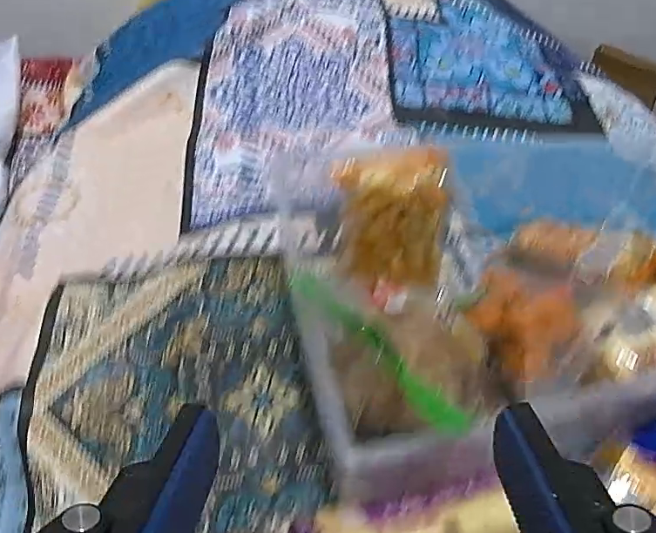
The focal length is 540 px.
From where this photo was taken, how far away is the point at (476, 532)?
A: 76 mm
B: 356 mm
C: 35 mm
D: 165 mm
D
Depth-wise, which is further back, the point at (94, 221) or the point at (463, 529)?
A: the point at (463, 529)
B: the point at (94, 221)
B
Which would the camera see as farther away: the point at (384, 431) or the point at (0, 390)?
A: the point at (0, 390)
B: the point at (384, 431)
A
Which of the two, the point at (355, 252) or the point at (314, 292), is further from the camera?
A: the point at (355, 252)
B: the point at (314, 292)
A
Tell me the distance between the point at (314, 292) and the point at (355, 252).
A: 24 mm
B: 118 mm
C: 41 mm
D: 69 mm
D
